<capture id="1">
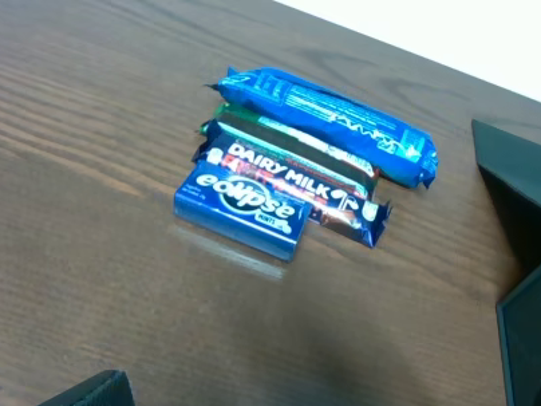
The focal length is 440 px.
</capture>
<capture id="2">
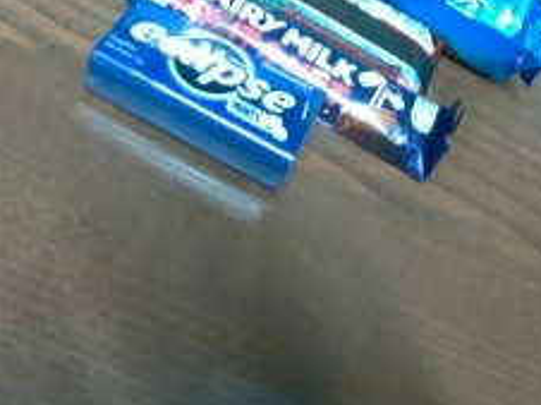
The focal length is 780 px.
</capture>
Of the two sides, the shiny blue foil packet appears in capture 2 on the right.
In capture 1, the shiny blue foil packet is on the right.
